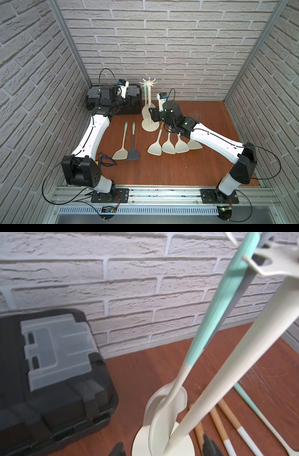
From the end effector fingertips to the rack at x=261, y=339 it is 0.090 meters.
